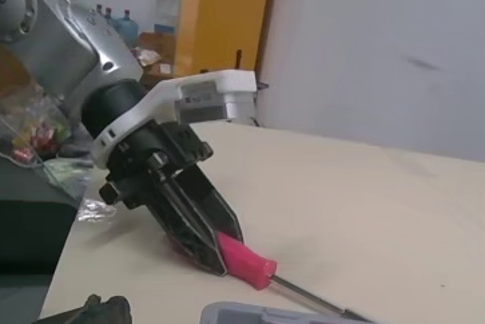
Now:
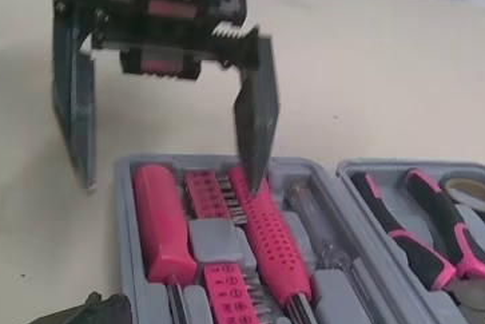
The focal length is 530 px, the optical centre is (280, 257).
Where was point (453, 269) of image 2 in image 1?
out of view
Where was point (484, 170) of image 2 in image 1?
out of view
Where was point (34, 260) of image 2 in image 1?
out of view
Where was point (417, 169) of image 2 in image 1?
out of view
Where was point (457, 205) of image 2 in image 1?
out of view
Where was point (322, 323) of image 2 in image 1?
out of view
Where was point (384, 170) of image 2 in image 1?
out of view
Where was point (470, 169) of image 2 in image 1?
out of view
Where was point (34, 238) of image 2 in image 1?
out of view
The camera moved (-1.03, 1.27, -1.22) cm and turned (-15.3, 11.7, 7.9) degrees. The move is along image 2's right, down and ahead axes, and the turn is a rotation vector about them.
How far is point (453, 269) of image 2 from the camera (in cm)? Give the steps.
Same point in image 1: out of view, so can't triangulate
Depth by eye ≈ 25.9 cm
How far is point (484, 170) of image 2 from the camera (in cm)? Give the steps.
Same point in image 1: out of view, so can't triangulate
Depth by eye ≈ 35.5 cm
